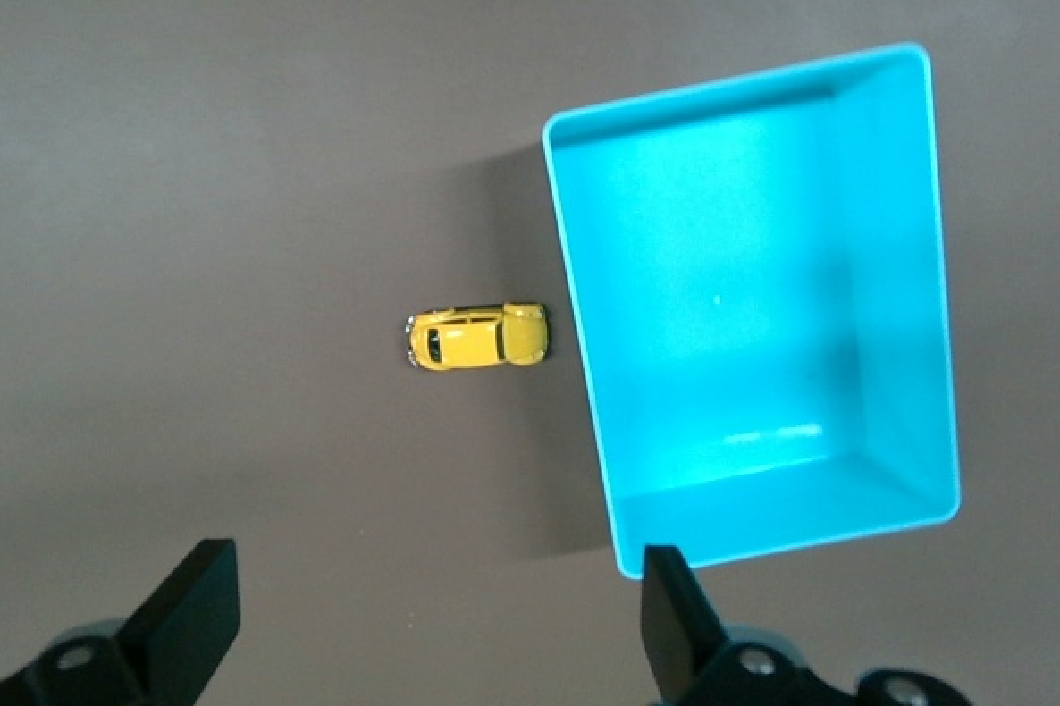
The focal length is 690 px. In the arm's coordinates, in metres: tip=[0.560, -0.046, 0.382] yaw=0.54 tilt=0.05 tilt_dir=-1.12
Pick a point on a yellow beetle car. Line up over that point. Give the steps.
Yellow beetle car: pixel (478, 336)
Where the gripper would land: (475, 301)
Error right in the picture ≈ 0.002 m
Error up in the picture ≈ -0.022 m
Picture right, in the arm's axes = (cos(yaw), sin(yaw)) = (cos(0.54), sin(0.54)) = (0.858, 0.514)
Picture up, in the arm's axes = (-sin(yaw), cos(yaw)) = (-0.514, 0.858)
Move = error right × picture right + error up × picture up = 0.002 × (0.858, 0.514) + (-0.022) × (-0.514, 0.858) = (0.013, -0.018) m
New position = tip + move = (0.560, -0.046) + (0.013, -0.018) = (0.573, -0.064) m
Length of the move = √(0.013² + (-0.018)²) = 0.022 m
Already lined up (within 0.02 m)? 0.022 ≥ 0.02, so no
